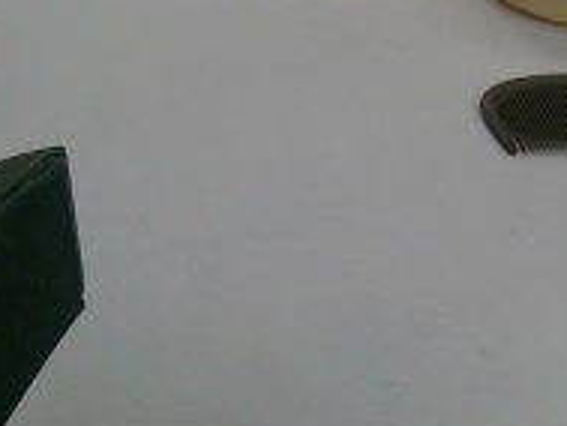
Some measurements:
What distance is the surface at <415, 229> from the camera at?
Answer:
21 centimeters
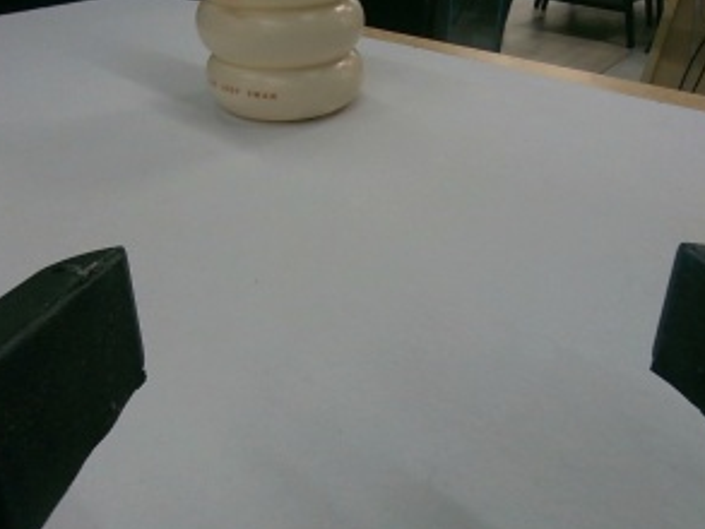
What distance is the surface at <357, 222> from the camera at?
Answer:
24 centimeters
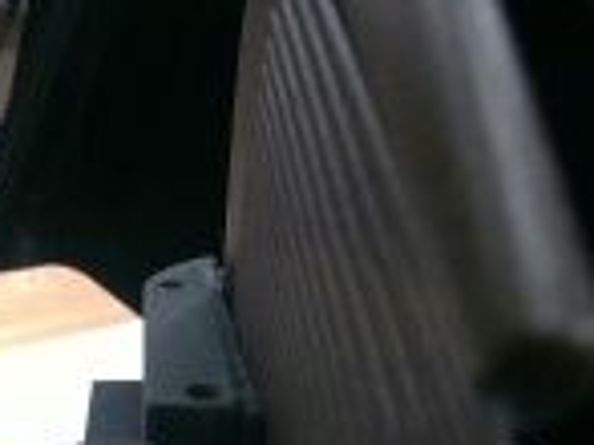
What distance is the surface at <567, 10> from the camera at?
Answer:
118 centimeters
